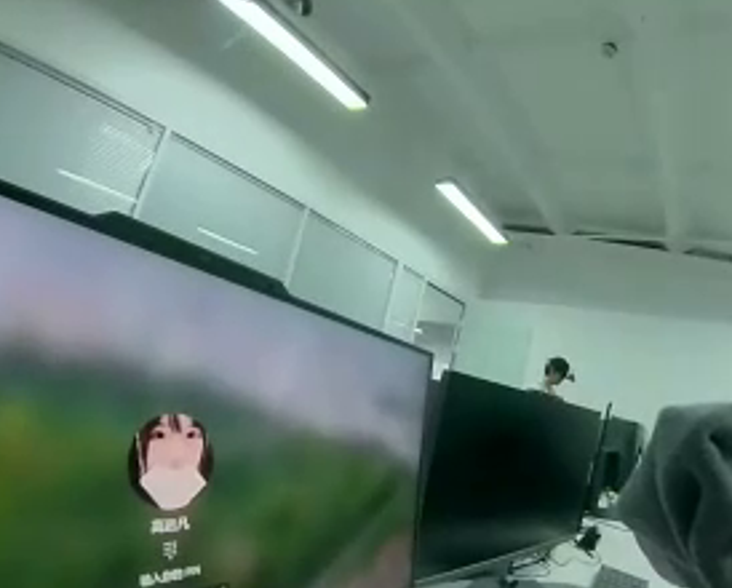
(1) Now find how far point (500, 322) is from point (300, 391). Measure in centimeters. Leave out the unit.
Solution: 478.9
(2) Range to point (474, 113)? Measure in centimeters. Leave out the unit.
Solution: 340.4
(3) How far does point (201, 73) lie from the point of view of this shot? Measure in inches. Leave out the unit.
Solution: 111.9
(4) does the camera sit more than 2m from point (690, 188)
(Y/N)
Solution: Y
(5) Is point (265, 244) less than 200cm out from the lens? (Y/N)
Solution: N
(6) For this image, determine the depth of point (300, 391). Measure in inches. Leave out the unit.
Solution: 11.8
